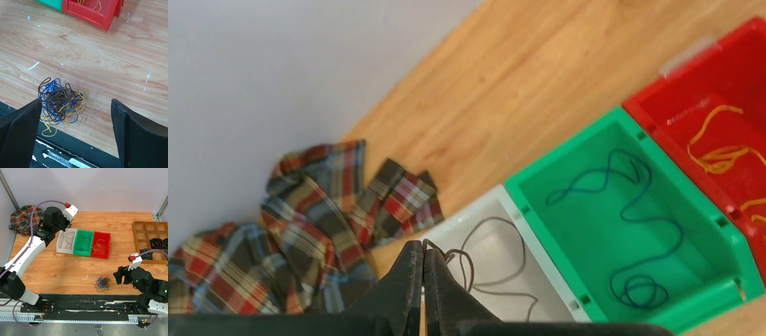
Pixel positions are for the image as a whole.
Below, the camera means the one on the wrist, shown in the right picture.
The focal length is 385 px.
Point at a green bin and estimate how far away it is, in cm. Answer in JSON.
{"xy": [566, 153], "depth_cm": 34.1}
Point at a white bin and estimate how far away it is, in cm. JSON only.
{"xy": [487, 205], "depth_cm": 35.8}
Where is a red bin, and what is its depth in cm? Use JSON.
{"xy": [699, 70], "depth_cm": 31.8}
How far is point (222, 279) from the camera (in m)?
0.50
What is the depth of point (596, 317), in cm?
29.8
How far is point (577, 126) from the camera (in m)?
0.42
